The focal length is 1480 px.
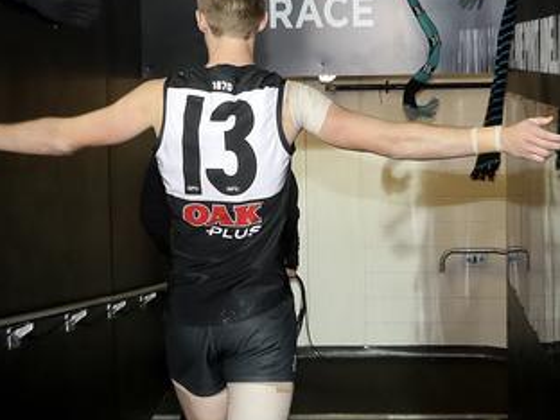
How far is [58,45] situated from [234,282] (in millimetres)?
2972

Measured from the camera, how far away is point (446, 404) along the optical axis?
9.77m

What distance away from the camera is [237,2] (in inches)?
152

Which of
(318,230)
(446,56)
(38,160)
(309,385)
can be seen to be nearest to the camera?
(38,160)

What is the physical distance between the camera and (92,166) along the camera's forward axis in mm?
7272

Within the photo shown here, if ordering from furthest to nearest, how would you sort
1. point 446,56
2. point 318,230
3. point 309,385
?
point 318,230
point 309,385
point 446,56

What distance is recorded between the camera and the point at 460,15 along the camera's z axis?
338 inches

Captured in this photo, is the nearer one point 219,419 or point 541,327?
point 219,419

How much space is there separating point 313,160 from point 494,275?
1.78 meters

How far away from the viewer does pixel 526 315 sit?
311 inches

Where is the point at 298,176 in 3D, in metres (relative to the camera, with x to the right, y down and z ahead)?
(0.16, -0.28, 12.40)

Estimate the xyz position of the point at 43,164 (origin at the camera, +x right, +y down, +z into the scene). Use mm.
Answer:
(-1001, -194, 6268)

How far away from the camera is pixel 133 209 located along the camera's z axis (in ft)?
27.1

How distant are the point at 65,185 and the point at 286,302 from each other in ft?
9.42

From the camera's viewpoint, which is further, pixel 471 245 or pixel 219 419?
pixel 471 245

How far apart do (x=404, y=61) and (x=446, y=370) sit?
356cm

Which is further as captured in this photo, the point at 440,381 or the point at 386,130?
the point at 440,381

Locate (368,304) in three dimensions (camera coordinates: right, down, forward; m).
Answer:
(0.75, 0.80, 12.60)

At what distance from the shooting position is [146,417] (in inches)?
322

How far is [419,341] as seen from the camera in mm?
12533

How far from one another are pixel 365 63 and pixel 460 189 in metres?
3.80

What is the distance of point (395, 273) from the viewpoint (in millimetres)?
12547

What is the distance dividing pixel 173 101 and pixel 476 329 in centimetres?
886
